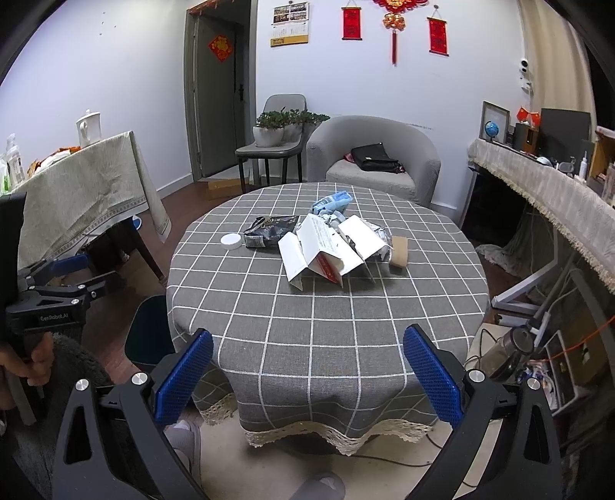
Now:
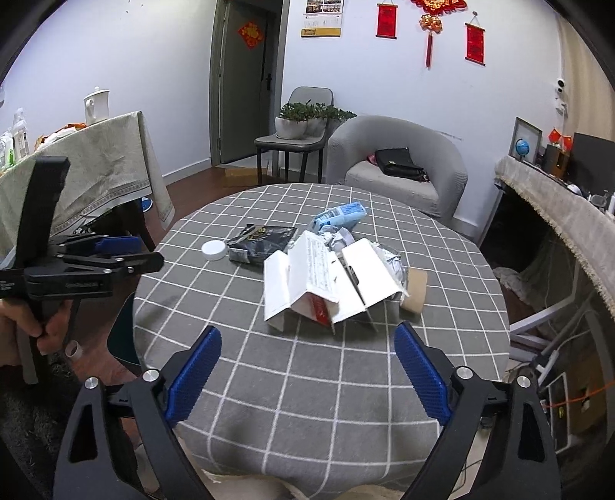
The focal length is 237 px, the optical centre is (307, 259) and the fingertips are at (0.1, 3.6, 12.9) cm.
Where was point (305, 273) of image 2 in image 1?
[315, 241]
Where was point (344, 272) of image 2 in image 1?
[343, 240]
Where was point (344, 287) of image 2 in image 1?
[345, 250]
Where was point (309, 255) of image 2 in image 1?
[315, 229]
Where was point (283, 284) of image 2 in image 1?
[298, 253]
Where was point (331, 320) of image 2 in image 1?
[339, 274]
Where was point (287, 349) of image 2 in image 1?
[308, 302]
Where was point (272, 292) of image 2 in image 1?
[290, 261]
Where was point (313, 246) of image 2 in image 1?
[317, 223]
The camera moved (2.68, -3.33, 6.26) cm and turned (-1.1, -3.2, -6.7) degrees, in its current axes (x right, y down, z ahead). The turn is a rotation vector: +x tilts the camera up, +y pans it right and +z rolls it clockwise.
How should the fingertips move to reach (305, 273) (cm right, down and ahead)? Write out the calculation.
Same point in image 1: (315, 241)
Lens distortion: small
Without the rotation = (315, 241) rotated by (1.1, 3.2, 6.7) degrees = (331, 238)
Shift in y = 238 - 273 = -35 px
Pixels from centre = 238 - 259 = -21 px
Depth = (focal length * move down - pixels from centre * move ahead) / shift = (237 * (-3.33) - (-21) * 6.26) / (-35) = (-789.21 - (-131.46)) / (-35) = -657.75 / (-35) = 18.8 cm
Right of the camera = (x - centre x) * depth / focal length = (305 - 307) * 18.8 / 237 = -0.2 cm
Down from the camera = (y - centre y) * depth / focal length = (273 - 259) * 18.8 / 237 = 1.1 cm
From the fingertips = (right, down, depth) - fingertips = (-0.2, 1.1, 18.8) - (0.1, 3.6, 12.9) = (-0.3, -2.5, 5.9) cm
Would the fingertips close on that exact spot? no
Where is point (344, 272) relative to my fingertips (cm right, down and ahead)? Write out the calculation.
Same point in image 1: (343, 240)
Lens distortion: small
Without the rotation = (343, 240) rotated by (1.1, 3.2, 6.7) degrees = (359, 240)
Shift in y = 240 - 272 = -32 px
Pixels from centre = 240 - 259 = -19 px
Depth = (focal length * move down - pixels from centre * move ahead) / shift = (237 * (-3.33) - (-19) * 6.26) / (-32) = (-789.21 - (-118.94)) / (-32) = -670.27 / (-32) = 20.9 cm
Right of the camera = (x - centre x) * depth / focal length = (344 - 307) * 20.9 / 237 = 3.3 cm
Down from the camera = (y - centre y) * depth / focal length = (272 - 259) * 20.9 / 237 = 1.1 cm
From the fingertips = (right, down, depth) - fingertips = (3.3, 1.1, 20.9) - (0.1, 3.6, 12.9) = (3.2, -2.5, 8.0) cm
Would the fingertips close on that exact spot? no
